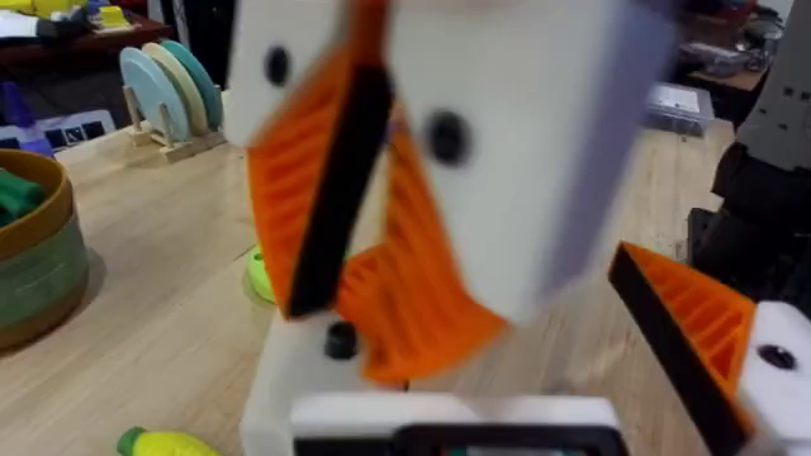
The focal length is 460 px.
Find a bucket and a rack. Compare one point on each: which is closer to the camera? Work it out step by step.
Bucket: at (31, 247), depth ≈ 30.4 cm
Rack: at (193, 150), depth ≈ 57.8 cm
Depths: 30.4 < 57.8
Closer: bucket
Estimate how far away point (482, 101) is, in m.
0.092
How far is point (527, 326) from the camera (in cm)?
38.7
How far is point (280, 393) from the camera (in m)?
0.141
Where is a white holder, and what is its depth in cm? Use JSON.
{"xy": [290, 388], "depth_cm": 14.2}
